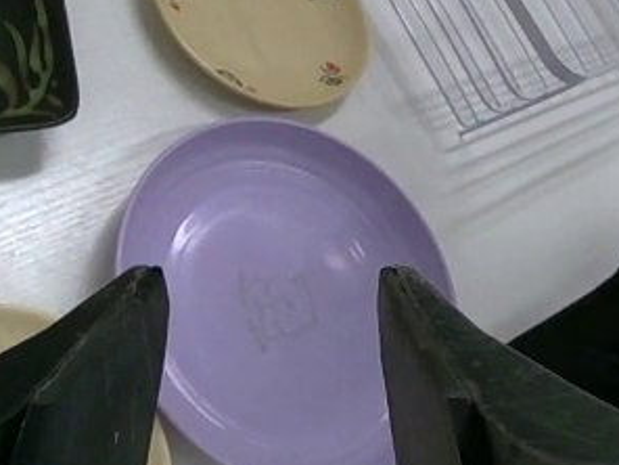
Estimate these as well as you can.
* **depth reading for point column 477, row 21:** 62.5 cm.
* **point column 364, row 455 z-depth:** 42.5 cm.
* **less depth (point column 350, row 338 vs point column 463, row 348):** Point column 463, row 348.
